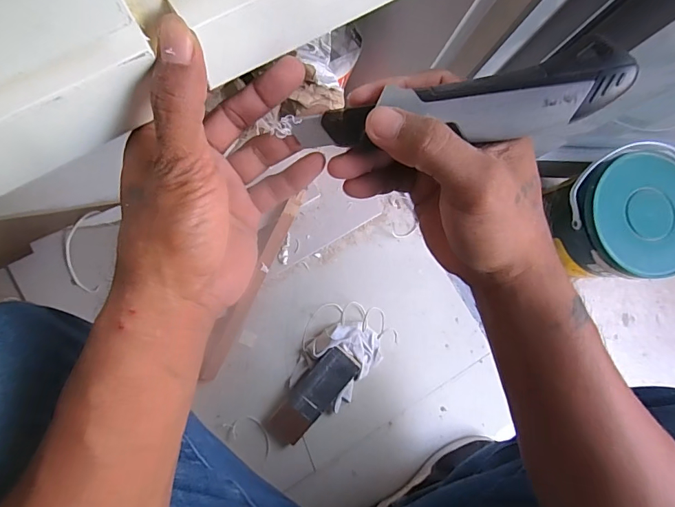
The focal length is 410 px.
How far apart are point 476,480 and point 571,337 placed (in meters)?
0.220

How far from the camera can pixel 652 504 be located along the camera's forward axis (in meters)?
0.219

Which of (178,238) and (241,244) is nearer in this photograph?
(178,238)

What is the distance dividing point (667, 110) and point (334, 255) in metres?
0.450

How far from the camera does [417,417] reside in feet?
2.063

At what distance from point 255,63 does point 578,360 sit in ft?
0.805

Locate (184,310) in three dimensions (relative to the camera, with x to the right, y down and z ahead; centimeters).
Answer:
(-7.8, 2.9, 20.9)

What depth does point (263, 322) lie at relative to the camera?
1.967ft

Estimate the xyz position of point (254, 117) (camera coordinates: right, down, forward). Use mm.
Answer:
(-51, -84, 253)

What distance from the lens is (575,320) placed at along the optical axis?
0.756 feet

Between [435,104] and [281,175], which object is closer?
[435,104]

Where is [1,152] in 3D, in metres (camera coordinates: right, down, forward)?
(-0.154, -0.046, 0.187)

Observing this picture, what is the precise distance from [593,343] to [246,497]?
0.280 m

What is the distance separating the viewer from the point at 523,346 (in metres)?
0.251

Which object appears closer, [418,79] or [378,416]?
[418,79]

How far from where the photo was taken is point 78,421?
196mm

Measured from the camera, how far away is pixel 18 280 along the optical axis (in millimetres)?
551

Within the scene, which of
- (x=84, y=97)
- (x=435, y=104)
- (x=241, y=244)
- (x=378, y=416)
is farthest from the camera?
(x=378, y=416)

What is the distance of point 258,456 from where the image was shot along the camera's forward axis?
0.587 metres

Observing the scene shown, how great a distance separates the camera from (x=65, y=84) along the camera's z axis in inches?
6.61

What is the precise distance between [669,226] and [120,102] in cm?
66.0

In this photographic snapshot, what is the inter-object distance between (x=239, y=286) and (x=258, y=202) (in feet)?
0.184

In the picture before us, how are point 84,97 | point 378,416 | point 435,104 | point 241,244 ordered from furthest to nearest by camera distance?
1. point 378,416
2. point 241,244
3. point 435,104
4. point 84,97
